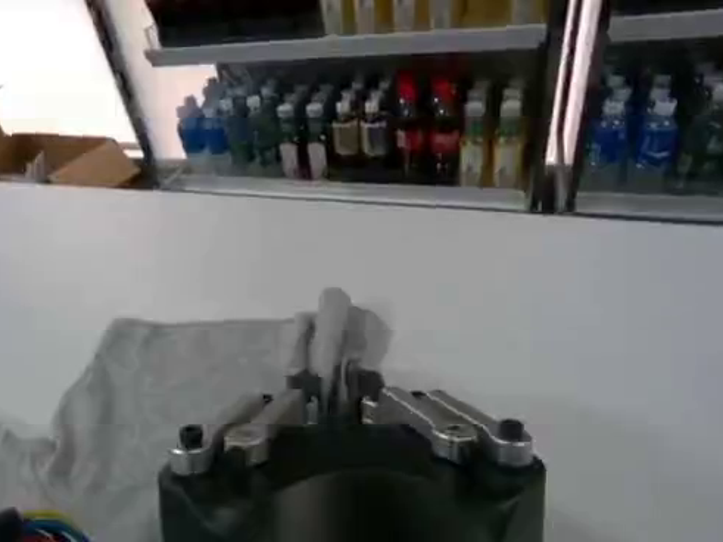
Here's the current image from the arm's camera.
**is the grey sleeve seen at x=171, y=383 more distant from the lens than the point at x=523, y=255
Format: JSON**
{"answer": false}

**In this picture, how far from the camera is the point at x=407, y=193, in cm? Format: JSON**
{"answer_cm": 111.5}

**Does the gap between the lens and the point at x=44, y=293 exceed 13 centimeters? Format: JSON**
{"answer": true}

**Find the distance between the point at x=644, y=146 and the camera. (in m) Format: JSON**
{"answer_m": 0.950}

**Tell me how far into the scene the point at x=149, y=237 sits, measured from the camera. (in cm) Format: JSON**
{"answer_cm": 34.1}

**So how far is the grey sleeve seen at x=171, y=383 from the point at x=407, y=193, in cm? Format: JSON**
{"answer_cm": 93.2}

